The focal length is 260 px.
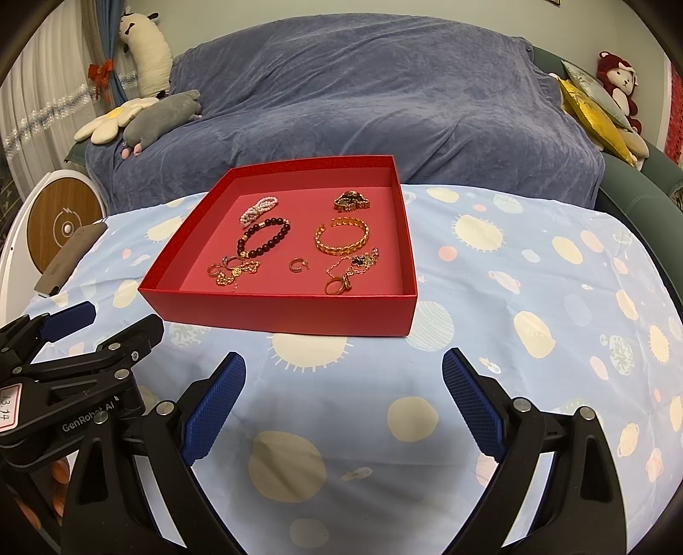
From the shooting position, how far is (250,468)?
13.3 cm

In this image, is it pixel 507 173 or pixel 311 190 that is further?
pixel 507 173

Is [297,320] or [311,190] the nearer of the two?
[297,320]

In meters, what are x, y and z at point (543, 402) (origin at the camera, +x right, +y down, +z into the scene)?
(0.156, 0.097, 0.141)

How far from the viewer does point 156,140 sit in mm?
823

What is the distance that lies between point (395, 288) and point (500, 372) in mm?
117

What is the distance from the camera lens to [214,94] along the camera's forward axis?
101.3 cm

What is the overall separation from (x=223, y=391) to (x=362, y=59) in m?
1.232

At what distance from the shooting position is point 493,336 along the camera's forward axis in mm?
188

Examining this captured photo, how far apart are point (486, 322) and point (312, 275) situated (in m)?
0.165

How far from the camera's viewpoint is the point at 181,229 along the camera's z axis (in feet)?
0.831

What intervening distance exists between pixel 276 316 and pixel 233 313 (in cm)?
3.7

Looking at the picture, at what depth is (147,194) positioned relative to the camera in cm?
81.7

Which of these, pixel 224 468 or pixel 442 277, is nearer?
pixel 224 468

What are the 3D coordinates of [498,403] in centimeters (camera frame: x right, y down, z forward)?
(4.8, 3.8, 6.3)

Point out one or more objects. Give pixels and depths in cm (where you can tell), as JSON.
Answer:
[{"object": "dark bead bracelet", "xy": [264, 241]}, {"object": "red tray", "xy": [282, 313], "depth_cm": 18.5}, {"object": "gold bangle", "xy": [342, 240]}]

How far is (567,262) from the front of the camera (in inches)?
9.25

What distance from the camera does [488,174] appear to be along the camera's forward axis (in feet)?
2.234
